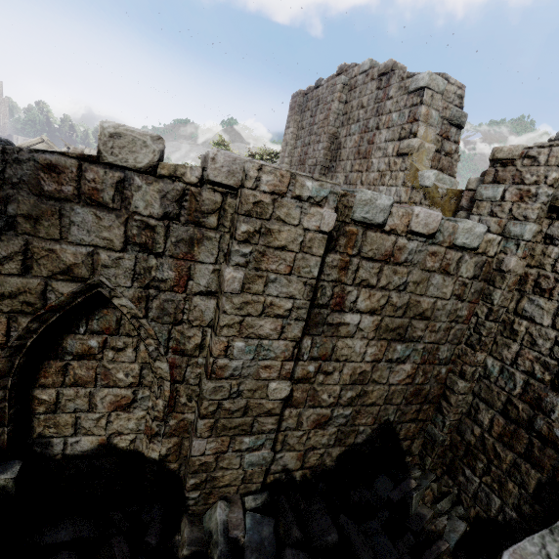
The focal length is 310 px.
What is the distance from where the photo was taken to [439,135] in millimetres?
9871

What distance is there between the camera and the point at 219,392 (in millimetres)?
4503

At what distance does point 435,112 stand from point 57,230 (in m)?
10.1

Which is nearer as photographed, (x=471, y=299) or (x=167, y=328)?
(x=167, y=328)

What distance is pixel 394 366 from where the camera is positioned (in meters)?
6.10

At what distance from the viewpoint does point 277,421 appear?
198 inches

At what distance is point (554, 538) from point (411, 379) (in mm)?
5493

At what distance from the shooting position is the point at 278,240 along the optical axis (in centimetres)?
415

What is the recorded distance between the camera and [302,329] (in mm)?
4696

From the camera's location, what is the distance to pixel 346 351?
5565 mm

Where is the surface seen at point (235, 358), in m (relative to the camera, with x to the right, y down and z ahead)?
(-0.63, 1.12, 4.45)

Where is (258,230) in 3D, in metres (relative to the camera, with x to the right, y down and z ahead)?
(-0.27, -0.63, 4.02)

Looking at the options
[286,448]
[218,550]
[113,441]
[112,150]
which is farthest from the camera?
[286,448]

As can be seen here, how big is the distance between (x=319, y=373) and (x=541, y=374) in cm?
396

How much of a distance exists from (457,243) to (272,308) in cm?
371

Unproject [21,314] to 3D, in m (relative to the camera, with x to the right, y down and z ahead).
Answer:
(-3.07, 0.41, 3.73)

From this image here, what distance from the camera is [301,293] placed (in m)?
4.50

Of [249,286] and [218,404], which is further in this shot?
[218,404]

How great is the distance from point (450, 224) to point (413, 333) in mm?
2124

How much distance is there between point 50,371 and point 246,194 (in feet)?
11.8

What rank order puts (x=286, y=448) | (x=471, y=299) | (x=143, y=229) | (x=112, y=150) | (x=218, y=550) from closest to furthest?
(x=112, y=150) → (x=143, y=229) → (x=218, y=550) → (x=286, y=448) → (x=471, y=299)

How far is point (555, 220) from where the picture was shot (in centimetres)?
563
